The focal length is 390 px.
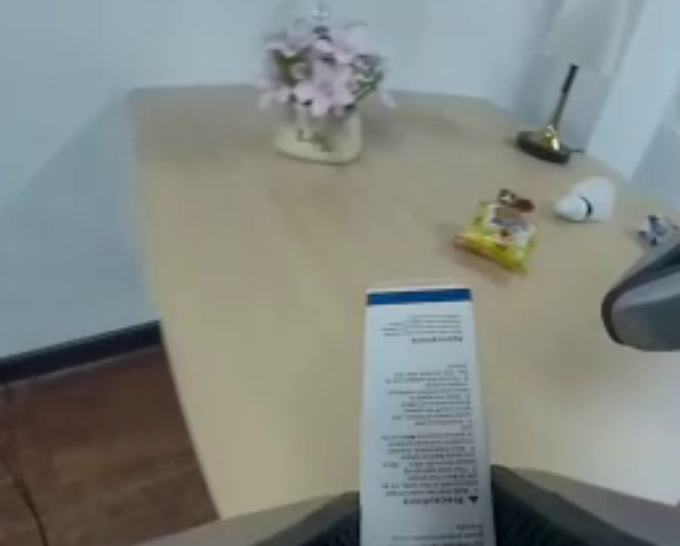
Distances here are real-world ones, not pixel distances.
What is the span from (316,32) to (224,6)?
0.43 m

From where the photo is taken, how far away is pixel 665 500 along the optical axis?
199mm

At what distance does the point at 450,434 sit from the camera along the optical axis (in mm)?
96

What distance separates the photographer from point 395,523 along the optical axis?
0.09 m

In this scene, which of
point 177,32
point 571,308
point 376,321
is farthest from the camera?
point 177,32

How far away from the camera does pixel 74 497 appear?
80.0 cm

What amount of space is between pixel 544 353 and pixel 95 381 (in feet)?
3.88

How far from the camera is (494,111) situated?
1.03m

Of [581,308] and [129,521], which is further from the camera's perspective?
[129,521]

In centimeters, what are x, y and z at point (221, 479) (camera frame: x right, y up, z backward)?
(-7.0, -11.5, -20.9)

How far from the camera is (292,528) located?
0.08m

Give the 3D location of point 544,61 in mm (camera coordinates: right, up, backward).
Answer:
(693, 758, -1174)

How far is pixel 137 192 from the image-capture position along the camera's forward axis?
1.461 feet

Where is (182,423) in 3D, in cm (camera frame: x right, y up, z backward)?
(-42.5, -39.4, -100.2)

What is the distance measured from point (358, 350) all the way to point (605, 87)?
4.328 feet

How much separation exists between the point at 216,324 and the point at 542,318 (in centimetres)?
29.2

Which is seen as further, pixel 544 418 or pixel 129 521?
pixel 129 521

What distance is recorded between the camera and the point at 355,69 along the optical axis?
18.01 inches

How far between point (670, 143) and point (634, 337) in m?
1.97

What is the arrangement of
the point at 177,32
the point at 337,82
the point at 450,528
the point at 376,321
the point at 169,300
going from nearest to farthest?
the point at 450,528 → the point at 376,321 → the point at 169,300 → the point at 337,82 → the point at 177,32

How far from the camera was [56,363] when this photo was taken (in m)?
1.04

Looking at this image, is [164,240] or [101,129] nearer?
[164,240]

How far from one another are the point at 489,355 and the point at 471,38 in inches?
41.67
